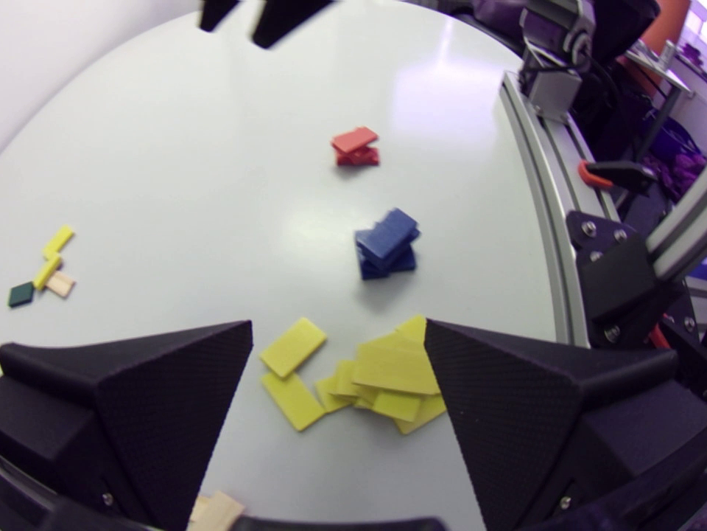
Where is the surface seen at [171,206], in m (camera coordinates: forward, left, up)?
(0.274, 0.168, 0.052)

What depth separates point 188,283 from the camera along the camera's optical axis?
0.235 metres

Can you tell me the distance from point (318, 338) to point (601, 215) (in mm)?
266

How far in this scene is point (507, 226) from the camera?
27.7 cm

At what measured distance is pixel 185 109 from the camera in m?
0.361

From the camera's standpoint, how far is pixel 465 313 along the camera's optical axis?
233mm

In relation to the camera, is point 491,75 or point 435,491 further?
point 491,75

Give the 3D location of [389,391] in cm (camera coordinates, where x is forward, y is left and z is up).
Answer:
(16.8, -1.9, -6.7)

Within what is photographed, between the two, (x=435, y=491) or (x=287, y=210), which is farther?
(x=287, y=210)

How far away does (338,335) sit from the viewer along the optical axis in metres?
0.222

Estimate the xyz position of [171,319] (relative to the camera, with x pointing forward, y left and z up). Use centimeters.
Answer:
(21.8, 13.3, -4.2)

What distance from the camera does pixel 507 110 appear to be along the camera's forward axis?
1.241ft

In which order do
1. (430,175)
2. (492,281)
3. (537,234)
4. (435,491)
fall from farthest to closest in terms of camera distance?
(430,175)
(537,234)
(492,281)
(435,491)

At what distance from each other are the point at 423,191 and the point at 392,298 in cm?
11.2

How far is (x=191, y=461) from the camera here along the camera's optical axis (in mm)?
63

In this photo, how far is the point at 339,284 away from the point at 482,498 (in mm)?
183

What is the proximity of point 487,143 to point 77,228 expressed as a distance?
456 millimetres

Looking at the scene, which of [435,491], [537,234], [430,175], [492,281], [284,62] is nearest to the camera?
[435,491]

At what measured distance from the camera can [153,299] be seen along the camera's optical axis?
226mm

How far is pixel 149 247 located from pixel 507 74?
47.8cm

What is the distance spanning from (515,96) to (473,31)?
378 mm

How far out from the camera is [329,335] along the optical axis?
8.72 inches

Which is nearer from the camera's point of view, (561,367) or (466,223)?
(561,367)
